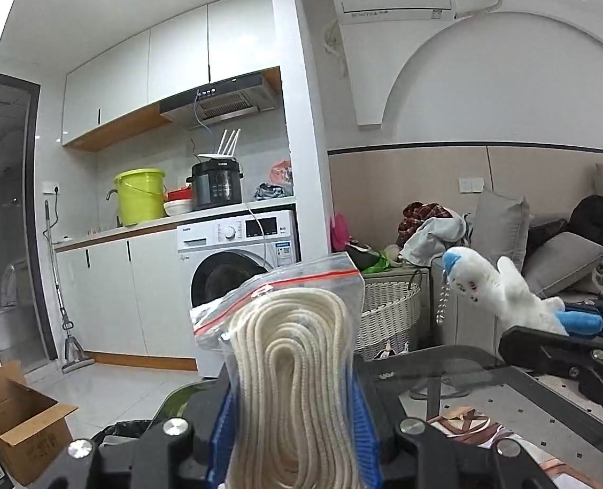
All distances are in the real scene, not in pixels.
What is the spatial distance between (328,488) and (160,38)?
2389 millimetres

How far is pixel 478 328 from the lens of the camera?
1.138 m

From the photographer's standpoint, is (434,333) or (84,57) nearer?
(434,333)

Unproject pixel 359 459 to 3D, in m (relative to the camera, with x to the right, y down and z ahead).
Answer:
(0.017, 0.061, 0.078)

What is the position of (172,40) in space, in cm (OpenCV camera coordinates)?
(-80.7, -134.5, 170.8)

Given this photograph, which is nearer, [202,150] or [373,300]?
[373,300]

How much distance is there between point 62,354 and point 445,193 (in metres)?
2.694

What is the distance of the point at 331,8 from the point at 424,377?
7.516 feet

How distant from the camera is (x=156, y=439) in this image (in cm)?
6.4

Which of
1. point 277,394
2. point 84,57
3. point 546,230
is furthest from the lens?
point 84,57

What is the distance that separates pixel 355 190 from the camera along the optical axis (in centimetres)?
193.2

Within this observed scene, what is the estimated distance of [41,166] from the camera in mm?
1731

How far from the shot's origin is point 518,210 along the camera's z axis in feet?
3.673

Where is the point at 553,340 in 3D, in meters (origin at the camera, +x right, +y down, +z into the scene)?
(0.111, 0.038, 0.109)

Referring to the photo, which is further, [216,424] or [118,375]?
[118,375]

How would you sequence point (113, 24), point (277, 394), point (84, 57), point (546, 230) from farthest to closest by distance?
point (84, 57)
point (113, 24)
point (546, 230)
point (277, 394)

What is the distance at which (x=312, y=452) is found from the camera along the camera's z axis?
89 mm

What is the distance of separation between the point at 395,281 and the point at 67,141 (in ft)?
7.914

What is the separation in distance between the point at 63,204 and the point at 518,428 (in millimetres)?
2641

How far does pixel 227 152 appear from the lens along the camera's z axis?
1.669m

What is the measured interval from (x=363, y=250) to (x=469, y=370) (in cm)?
110.8

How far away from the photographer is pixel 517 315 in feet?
0.422

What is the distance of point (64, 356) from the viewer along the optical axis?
170.7 centimetres
